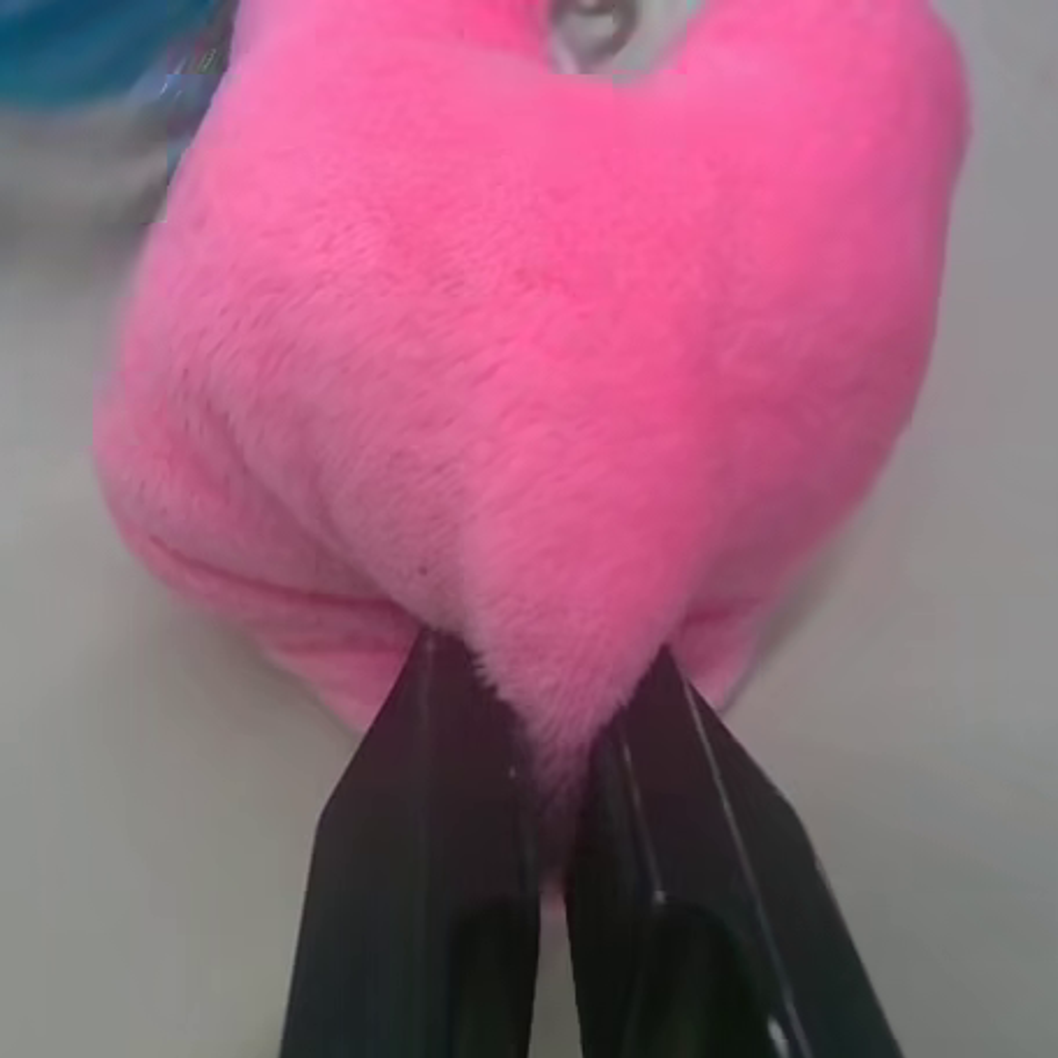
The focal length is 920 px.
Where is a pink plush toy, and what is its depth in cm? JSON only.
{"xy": [523, 358], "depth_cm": 6.8}
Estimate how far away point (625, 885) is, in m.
0.06
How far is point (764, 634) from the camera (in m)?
0.12
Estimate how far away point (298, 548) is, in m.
0.09
